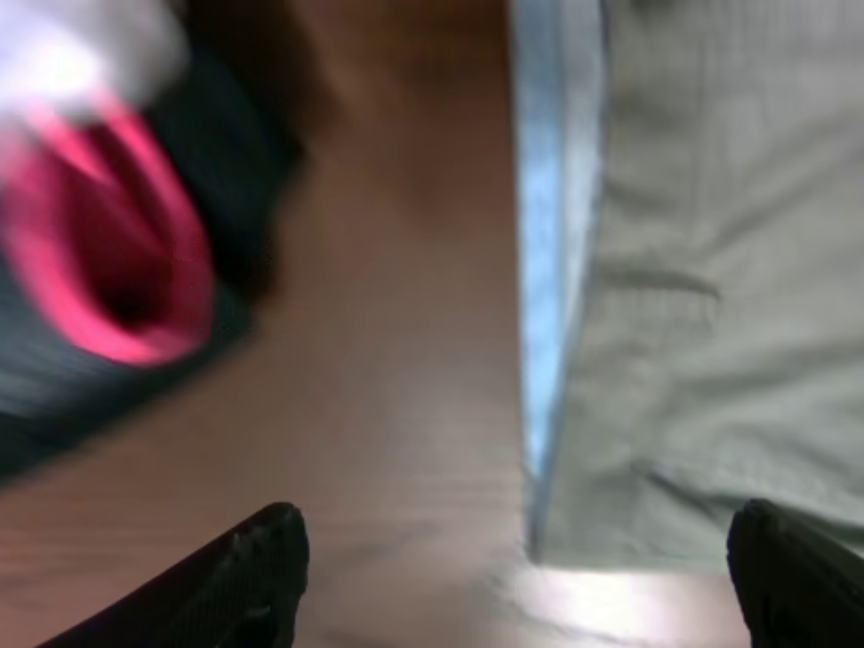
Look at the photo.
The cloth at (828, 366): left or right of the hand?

right

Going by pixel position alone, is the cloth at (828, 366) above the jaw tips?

yes

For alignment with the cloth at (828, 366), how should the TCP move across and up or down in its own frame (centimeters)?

13.0 right, 5.1 down

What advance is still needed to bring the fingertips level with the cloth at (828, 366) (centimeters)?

14.1

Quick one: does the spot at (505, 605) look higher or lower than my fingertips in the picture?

lower

